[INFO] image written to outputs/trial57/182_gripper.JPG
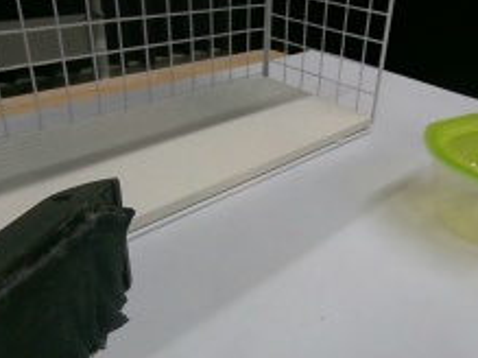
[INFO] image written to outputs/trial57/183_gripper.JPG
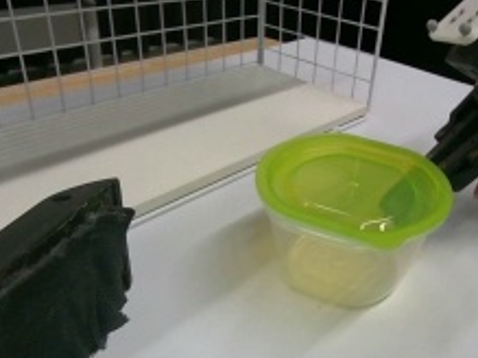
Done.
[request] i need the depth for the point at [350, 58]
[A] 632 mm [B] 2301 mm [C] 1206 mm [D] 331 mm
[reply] A
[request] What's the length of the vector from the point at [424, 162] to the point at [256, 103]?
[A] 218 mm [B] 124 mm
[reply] A
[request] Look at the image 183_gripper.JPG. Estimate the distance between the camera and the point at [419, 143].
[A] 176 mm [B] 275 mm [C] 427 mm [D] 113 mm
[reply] C
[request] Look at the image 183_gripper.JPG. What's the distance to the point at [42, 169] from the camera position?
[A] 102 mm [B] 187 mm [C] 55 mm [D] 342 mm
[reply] D
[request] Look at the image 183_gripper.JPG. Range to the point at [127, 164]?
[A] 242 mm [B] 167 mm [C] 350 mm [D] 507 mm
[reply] C
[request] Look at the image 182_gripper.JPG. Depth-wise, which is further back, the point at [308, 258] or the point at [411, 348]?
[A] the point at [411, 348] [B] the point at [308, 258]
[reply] B
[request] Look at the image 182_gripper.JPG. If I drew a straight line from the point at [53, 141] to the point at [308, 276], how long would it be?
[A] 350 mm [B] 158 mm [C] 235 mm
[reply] C
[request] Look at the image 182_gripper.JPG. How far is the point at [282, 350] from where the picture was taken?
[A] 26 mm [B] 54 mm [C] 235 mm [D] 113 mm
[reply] C
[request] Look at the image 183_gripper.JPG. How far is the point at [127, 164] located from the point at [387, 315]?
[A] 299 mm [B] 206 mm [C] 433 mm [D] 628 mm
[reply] B
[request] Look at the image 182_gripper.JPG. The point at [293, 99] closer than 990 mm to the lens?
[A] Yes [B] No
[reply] A
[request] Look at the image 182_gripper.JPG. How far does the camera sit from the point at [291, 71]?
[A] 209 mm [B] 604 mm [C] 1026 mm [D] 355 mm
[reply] B
